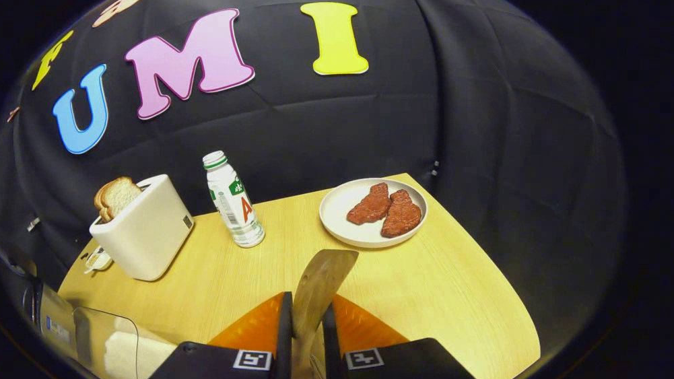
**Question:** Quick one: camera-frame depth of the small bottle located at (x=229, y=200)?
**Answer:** 32.4 centimetres

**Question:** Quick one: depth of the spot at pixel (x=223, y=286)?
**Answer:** 28.7 centimetres

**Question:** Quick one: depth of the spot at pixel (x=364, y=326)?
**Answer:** 8.9 centimetres

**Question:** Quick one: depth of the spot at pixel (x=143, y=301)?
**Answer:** 22.5 centimetres

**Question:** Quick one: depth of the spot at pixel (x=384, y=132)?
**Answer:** 66.1 centimetres

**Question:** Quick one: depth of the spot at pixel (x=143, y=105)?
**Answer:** 38.2 centimetres

